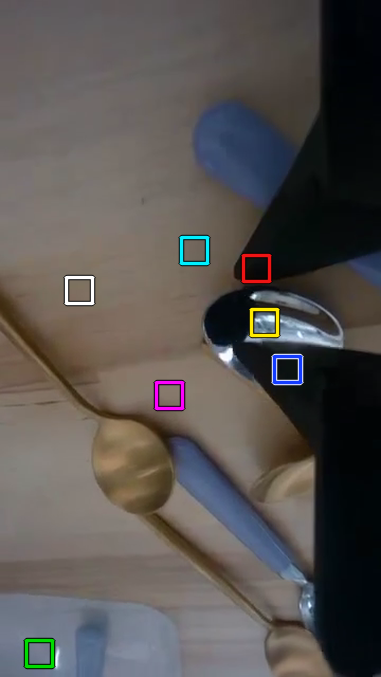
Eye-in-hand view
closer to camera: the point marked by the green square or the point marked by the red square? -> the point marked by the red square
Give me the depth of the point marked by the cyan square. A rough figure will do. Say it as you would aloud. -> eleven centimetres
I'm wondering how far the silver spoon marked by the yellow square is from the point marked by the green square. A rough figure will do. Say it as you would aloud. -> twenty-eight centimetres
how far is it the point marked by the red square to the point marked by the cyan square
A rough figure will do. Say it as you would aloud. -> three centimetres
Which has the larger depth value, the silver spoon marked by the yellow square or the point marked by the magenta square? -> the point marked by the magenta square
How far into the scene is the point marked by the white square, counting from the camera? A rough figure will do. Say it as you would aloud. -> twelve centimetres
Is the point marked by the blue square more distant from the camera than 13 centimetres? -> no
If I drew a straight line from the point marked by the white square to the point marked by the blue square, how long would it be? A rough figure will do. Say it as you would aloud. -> eight centimetres
